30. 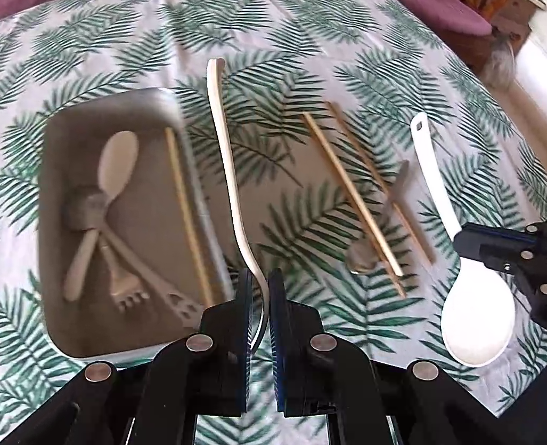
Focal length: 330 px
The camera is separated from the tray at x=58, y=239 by 21.2 cm.
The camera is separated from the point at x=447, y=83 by 42.8 cm.
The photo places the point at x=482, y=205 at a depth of 32.5 cm.
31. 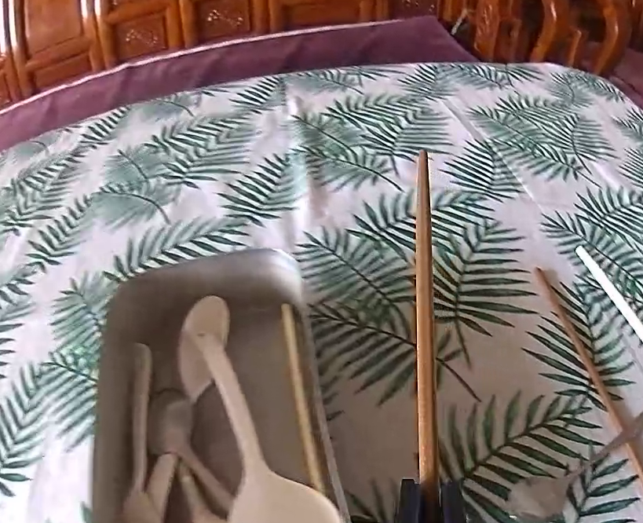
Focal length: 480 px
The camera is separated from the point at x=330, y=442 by 25.6 cm.
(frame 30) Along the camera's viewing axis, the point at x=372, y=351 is 23.7 cm out.
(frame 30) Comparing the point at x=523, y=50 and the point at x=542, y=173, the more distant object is the point at x=523, y=50.
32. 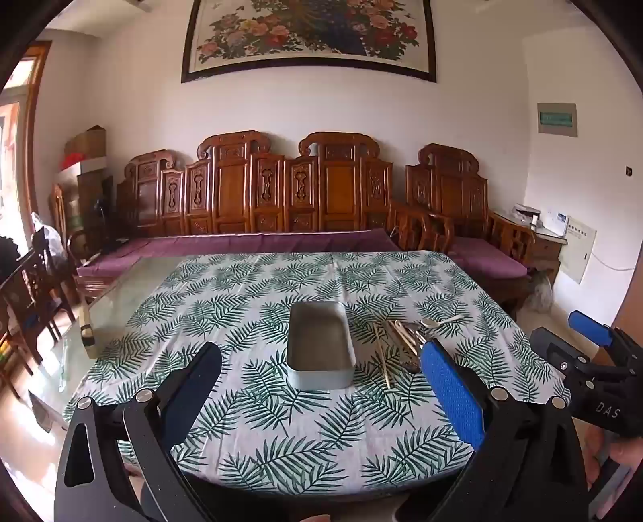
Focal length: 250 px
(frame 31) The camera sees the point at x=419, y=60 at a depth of 93.0 cm.
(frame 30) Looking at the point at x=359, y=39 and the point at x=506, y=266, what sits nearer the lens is the point at x=506, y=266.
